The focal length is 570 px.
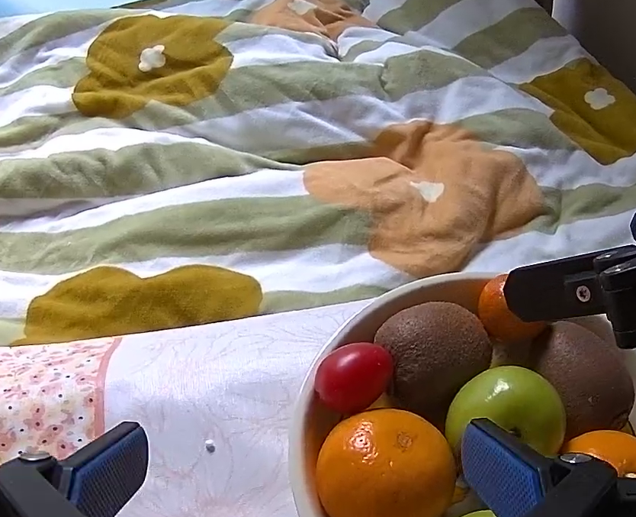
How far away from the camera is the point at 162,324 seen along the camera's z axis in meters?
0.555

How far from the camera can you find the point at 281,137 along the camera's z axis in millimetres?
730

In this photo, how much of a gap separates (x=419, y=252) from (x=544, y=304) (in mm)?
428

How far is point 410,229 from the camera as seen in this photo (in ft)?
2.048

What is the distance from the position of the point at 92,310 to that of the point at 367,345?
0.404m

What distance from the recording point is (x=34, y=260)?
0.625 m

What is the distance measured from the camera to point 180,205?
0.642 meters

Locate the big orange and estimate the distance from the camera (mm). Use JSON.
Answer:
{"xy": [385, 473], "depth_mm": 211}

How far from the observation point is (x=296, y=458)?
232mm

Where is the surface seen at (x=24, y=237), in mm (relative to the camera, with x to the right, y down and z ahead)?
(-368, -32, 648)

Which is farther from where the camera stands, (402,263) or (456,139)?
(456,139)

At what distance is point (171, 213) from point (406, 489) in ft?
1.617

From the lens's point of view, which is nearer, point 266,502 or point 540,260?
point 266,502

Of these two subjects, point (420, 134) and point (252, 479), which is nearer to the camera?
point (252, 479)

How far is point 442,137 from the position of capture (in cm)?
73.4

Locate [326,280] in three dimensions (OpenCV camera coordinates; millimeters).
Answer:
(9, 22, 574)

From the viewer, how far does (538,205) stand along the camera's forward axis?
657mm

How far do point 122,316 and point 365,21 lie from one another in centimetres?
74.9
